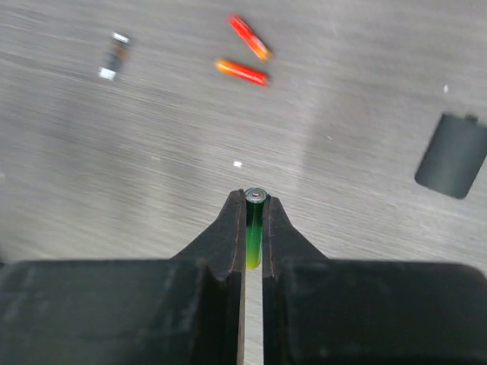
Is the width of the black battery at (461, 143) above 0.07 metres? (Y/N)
N
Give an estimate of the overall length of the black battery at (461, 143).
I make the black battery at (461, 143) about 0.060 metres.
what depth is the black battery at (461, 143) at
Roughly 0.248 metres from the viewpoint.
